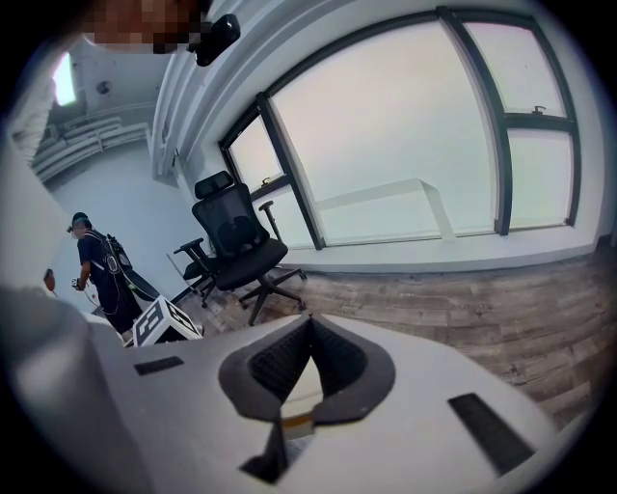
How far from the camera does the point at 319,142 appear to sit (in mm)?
1128

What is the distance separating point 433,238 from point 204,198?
2023 millimetres

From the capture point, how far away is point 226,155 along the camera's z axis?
167.5cm

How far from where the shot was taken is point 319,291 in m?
1.124

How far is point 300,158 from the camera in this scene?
130.0 cm

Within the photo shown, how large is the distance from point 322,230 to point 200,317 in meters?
1.759

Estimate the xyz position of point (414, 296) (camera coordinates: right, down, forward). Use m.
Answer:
(0.628, 0.320, 0.741)

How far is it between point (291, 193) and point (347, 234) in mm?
744

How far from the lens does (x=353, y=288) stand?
1027 mm

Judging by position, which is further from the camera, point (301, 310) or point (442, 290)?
point (301, 310)

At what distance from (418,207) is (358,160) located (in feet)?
2.036

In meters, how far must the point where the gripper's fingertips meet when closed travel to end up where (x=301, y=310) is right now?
1.002

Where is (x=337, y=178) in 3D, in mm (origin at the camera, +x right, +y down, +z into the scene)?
(249, -581, 1228)

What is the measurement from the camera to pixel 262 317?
1061 mm

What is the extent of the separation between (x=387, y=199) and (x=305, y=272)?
1.023 metres

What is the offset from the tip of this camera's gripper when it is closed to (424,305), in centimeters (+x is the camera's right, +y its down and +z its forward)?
(65.4, 29.5, 55.4)

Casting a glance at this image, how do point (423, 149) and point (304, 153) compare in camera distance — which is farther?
point (304, 153)

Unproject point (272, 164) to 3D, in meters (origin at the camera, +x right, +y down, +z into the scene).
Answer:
(-0.418, -0.878, 1.469)

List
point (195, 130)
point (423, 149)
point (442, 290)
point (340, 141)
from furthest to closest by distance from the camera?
1. point (195, 130)
2. point (340, 141)
3. point (423, 149)
4. point (442, 290)

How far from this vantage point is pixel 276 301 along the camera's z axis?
1.198 metres

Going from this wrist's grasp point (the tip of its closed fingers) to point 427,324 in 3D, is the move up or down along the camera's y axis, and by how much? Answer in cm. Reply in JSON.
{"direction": "down", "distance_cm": 35.7}

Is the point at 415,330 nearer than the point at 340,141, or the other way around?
the point at 415,330

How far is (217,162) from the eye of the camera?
5.348 ft

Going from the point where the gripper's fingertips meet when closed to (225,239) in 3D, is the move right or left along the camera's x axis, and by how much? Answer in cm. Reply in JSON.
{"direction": "left", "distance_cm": 73.9}

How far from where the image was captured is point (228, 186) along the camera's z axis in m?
1.210

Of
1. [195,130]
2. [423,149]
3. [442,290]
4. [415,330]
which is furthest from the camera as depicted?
[195,130]

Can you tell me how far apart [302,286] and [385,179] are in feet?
3.730
